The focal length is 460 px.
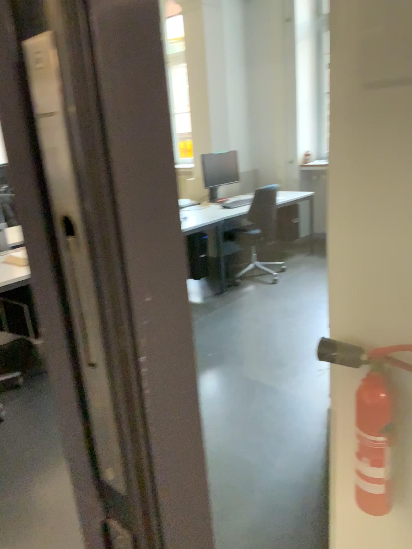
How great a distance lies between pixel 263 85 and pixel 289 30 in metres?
0.26

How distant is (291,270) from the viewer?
2457mm

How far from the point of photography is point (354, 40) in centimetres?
107

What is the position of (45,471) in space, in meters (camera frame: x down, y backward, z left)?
(0.97, -2.19, 0.76)

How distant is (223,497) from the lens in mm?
2016

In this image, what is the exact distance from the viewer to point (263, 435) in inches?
92.7

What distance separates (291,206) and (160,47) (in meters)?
2.10

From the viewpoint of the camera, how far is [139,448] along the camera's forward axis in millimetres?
341

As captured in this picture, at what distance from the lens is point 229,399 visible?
271 centimetres

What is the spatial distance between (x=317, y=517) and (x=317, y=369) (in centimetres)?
87

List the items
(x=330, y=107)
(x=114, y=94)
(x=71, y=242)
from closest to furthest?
(x=114, y=94), (x=71, y=242), (x=330, y=107)

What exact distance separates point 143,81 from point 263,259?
2.27 meters

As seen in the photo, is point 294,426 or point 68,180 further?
point 294,426

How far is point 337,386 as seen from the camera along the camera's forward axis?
130 centimetres

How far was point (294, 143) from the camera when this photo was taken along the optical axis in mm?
2225

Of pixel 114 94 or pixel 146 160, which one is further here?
pixel 146 160

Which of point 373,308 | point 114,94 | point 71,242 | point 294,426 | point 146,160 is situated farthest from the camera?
point 294,426

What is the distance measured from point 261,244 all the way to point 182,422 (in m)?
2.19

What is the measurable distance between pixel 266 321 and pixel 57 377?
228 centimetres

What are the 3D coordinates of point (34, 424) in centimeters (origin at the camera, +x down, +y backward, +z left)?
(88, -259, 96)

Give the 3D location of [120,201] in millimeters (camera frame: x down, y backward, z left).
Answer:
(-41, -284, 53)

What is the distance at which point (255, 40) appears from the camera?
2.19 metres
